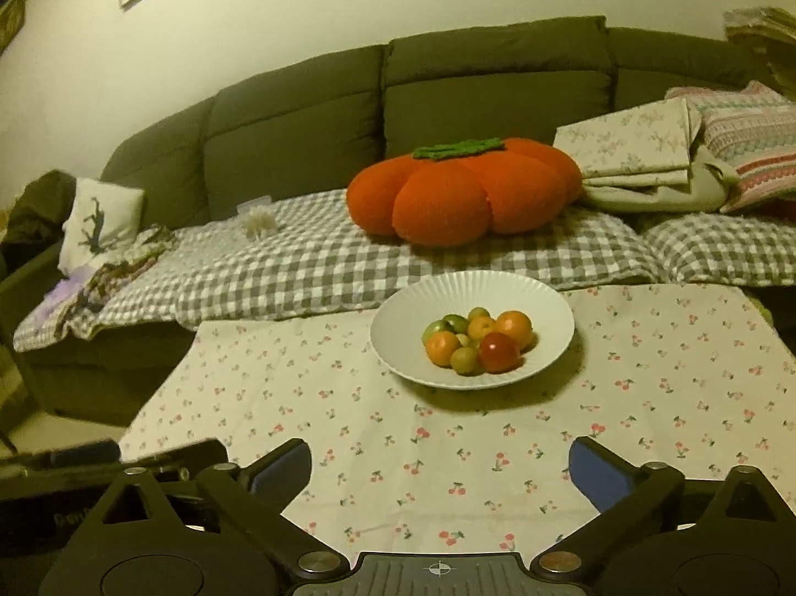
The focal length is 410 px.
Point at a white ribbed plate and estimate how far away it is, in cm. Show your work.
Position in the image: (402, 319)
Endpoints: (371, 337), (574, 321)
Size in the image = sqrt((574 - 371)^2 + (337 - 321)^2) = 204 px
Physical size: about 21.1 cm
Depth = focal length * physical size / size in the image = 410 * 21.1 / 204 = 42.4 cm
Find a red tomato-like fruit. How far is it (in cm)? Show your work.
Position in the image: (500, 353)
Endpoints: (479, 355), (519, 349)
Size in the image = sqrt((519 - 479)^2 + (355 - 349)^2) = 40 px
Physical size: about 3.8 cm
Depth = focal length * physical size / size in the image = 410 * 3.8 / 40 = 39.0 cm
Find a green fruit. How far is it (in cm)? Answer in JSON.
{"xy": [463, 361], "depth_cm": 38.1}
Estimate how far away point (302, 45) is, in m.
0.986
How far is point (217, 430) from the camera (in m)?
0.397
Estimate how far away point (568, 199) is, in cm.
56.2
